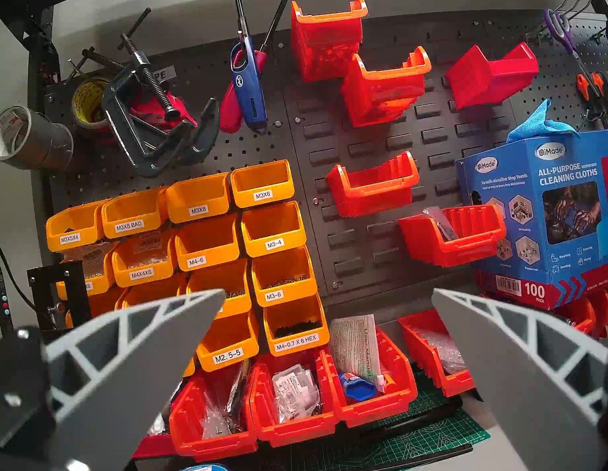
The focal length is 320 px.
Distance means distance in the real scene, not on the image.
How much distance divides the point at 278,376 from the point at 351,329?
0.127 metres

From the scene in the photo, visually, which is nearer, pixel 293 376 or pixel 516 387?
pixel 516 387

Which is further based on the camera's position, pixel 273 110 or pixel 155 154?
pixel 273 110

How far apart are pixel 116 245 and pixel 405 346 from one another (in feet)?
1.650

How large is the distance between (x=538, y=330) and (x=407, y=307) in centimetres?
52.9

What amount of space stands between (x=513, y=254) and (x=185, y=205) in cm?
49.8

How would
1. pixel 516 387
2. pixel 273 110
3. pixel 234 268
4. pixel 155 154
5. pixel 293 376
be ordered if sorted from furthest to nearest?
1. pixel 273 110
2. pixel 234 268
3. pixel 293 376
4. pixel 155 154
5. pixel 516 387

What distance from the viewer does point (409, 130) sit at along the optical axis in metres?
0.573

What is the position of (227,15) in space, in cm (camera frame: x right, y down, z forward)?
(-18.3, -50.5, 67.5)

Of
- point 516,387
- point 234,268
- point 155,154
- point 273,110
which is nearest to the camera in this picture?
point 516,387

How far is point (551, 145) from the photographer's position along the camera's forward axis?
377 mm

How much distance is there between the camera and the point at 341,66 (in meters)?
0.516

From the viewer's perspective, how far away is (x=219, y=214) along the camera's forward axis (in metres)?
0.507

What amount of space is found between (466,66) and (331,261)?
1.378ft

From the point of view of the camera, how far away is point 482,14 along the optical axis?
58.3 centimetres

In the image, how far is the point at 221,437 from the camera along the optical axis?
15.21 inches

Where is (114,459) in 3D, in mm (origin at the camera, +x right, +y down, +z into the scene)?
(-45, 53, 68)

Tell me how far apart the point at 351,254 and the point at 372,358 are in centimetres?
19.2

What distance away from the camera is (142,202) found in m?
0.527

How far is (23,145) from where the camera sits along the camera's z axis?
39.1 centimetres

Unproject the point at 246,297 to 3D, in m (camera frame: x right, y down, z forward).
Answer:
(-0.086, 0.093, 0.482)

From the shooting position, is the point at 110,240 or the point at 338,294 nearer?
the point at 110,240

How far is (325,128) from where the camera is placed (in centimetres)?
56.7
